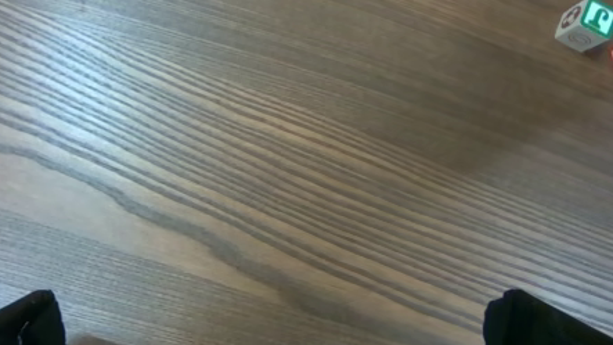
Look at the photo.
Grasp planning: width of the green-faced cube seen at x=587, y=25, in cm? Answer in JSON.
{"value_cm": 4.1}
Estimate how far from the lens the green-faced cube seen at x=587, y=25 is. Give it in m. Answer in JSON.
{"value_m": 0.375}
